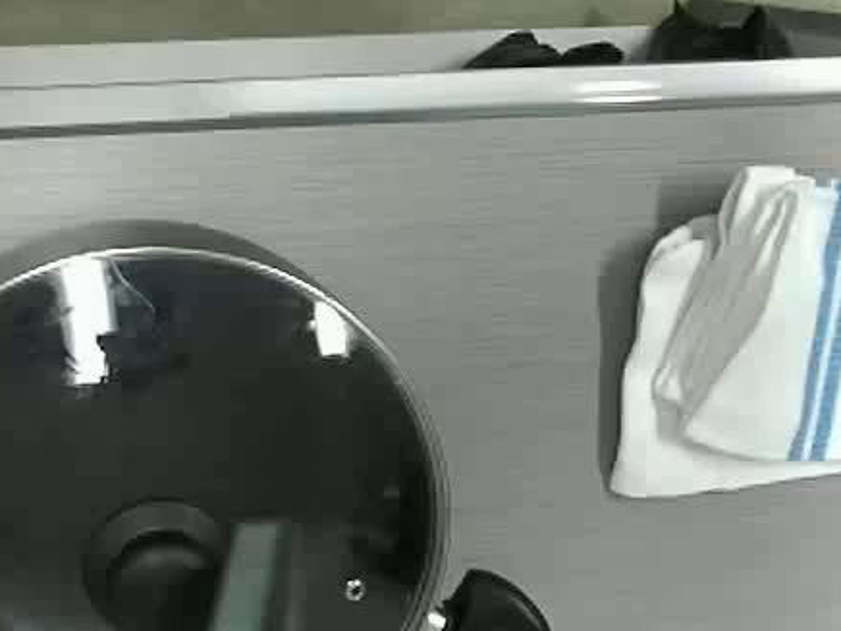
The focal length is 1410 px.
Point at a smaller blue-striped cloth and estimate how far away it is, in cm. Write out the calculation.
Location: (805, 344)
Edges: (766, 481), (815, 180)
Span in pixels = sqrt((815 - 766)^2 + (481 - 180)^2) = 305 px
Physical span: about 16.2 cm
Distance = focal length * physical span / span in pixels = 1410 * 16.2 / 305 = 74.9 cm
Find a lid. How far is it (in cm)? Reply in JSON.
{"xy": [145, 402], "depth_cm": 57.8}
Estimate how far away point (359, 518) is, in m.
0.612
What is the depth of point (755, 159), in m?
0.705
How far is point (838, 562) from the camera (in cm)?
78.4
